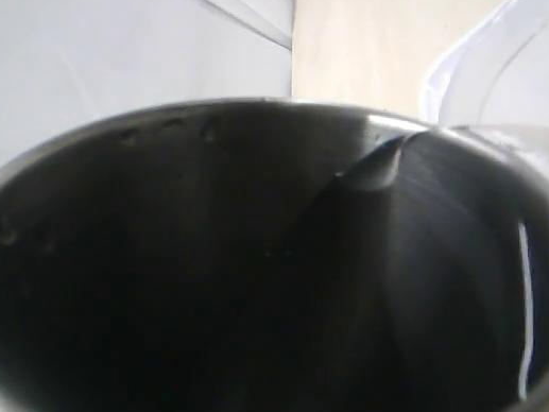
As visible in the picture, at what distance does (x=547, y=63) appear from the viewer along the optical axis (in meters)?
0.32

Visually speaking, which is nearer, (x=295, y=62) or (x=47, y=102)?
(x=47, y=102)

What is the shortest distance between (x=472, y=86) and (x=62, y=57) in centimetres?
40.3

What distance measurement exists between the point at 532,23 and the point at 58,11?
0.47 m

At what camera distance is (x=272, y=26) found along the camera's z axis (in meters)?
0.74

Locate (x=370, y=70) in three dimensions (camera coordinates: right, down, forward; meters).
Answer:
(0.095, -0.134, 0.518)

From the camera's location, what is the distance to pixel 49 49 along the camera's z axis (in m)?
0.54

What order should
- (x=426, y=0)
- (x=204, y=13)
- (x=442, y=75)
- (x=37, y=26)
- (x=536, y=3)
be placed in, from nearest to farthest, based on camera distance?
(x=536, y=3) → (x=442, y=75) → (x=426, y=0) → (x=37, y=26) → (x=204, y=13)

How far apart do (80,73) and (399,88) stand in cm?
32.6

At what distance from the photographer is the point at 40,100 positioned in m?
0.50

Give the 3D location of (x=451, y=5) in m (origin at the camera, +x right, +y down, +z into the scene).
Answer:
(0.145, -0.164, 0.431)

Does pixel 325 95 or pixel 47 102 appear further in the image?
pixel 325 95

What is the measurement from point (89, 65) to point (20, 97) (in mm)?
89

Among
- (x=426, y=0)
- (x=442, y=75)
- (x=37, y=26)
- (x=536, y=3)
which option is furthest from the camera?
(x=37, y=26)

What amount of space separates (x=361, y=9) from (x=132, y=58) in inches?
10.40

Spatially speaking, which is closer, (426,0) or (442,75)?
(442,75)

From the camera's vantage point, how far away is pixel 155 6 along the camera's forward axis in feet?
2.14

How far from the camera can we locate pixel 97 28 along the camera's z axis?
0.58m

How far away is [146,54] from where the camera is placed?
0.60m

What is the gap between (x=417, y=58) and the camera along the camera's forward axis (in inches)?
17.75

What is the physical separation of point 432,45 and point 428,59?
0.01m

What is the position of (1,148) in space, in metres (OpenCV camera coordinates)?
(-0.241, -0.051, 0.459)

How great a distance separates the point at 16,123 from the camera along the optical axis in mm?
477
